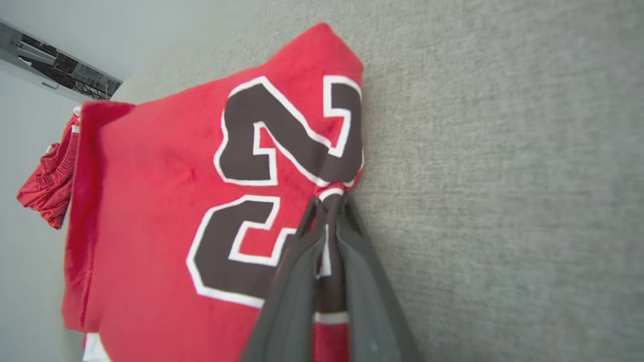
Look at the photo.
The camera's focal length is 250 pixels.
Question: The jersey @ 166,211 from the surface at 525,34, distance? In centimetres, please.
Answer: ~18.1 cm.

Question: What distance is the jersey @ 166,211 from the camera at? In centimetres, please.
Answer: ~13.6 cm.

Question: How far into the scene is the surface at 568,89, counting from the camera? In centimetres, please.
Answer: ~7.4 cm.

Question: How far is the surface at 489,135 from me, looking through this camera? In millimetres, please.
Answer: ~82 mm.

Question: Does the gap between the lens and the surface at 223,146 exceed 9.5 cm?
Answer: Yes.

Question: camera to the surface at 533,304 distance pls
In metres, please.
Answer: ~0.065 m.

